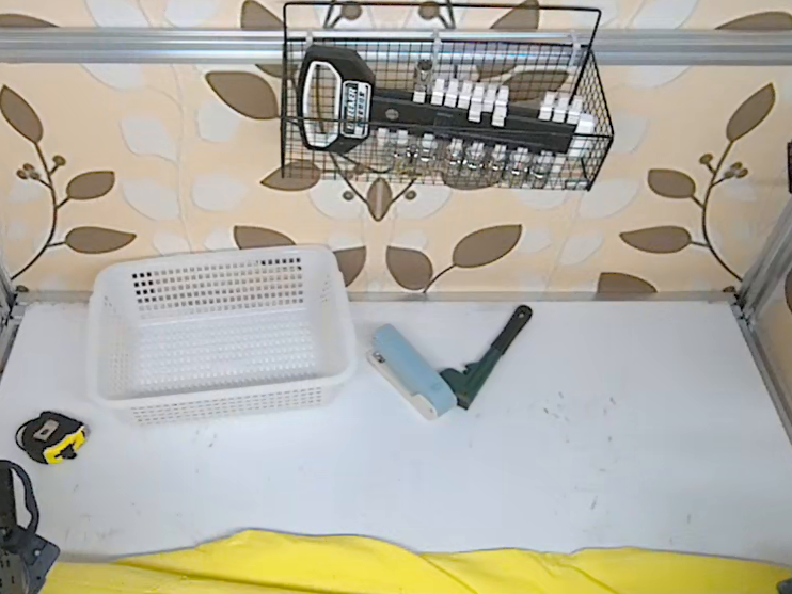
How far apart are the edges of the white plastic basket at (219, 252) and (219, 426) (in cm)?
26.4
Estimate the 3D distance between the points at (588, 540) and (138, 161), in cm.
77.0
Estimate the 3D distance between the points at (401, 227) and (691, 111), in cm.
40.7
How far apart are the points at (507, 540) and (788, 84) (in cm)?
67.5
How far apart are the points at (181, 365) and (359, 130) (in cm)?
44.3
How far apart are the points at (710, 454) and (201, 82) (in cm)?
82.3
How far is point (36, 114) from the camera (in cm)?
102.7
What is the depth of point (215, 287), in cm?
116.0
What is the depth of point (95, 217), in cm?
114.6
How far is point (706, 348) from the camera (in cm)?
117.9
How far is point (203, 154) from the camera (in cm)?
105.6
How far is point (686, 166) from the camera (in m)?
1.088
